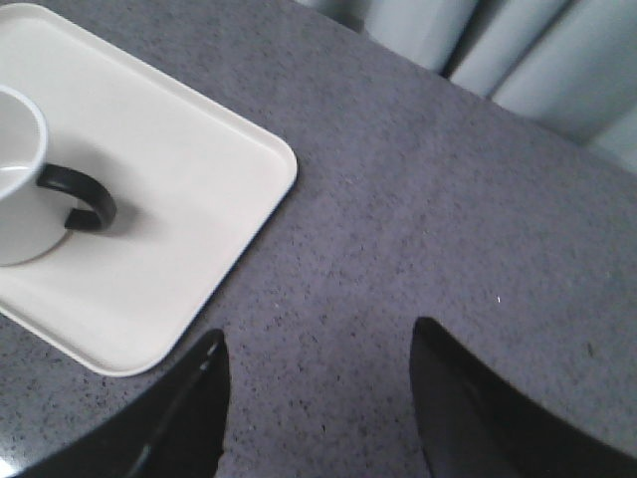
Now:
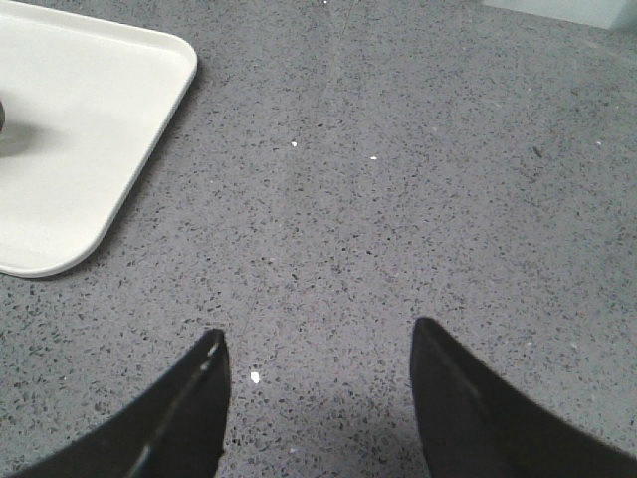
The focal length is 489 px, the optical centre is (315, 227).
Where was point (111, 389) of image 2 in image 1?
out of view
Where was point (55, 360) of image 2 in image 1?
hidden
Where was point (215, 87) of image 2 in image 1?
[306, 198]
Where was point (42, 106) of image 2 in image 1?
[150, 184]
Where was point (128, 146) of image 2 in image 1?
[215, 250]
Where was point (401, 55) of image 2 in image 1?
[492, 204]
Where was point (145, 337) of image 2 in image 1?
hidden
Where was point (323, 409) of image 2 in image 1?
out of view
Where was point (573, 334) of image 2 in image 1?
out of view
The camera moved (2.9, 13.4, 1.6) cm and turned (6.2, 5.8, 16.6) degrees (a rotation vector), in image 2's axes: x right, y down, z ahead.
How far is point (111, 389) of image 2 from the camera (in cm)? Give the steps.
In image 1: out of view, so can't triangulate
Estimated depth ≈ 24.0 cm
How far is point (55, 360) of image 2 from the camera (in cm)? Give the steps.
In image 1: hidden, so can't triangulate
Estimated depth ≈ 24.6 cm
